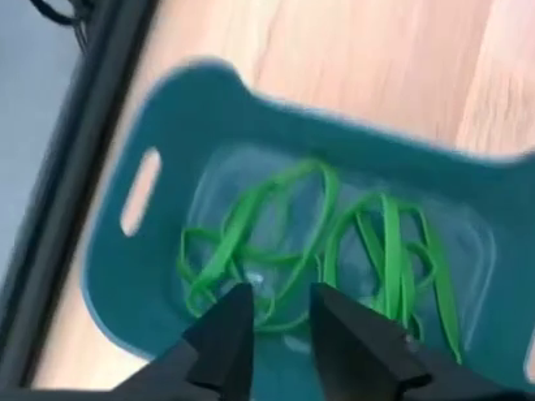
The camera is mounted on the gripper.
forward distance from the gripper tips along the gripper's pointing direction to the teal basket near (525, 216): 4.5 cm
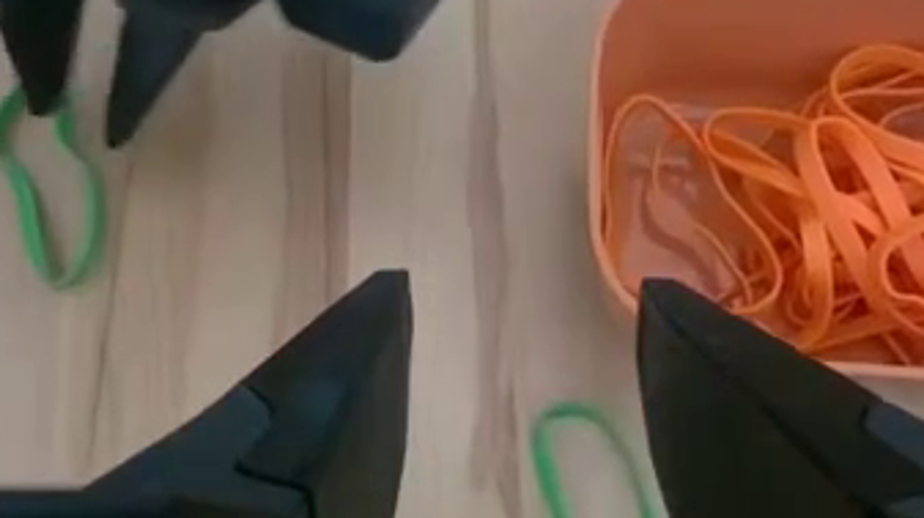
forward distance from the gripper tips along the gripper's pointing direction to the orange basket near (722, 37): 15.5 cm
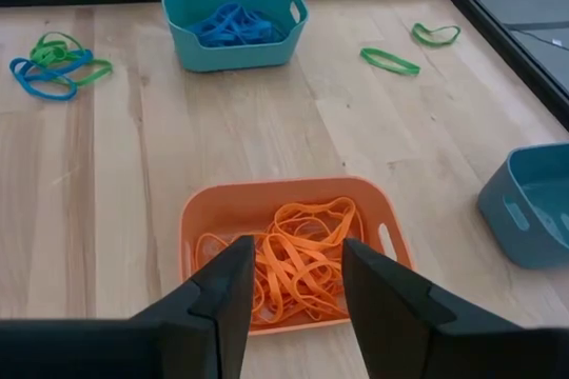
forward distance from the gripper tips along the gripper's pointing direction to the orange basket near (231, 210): 14.8 cm
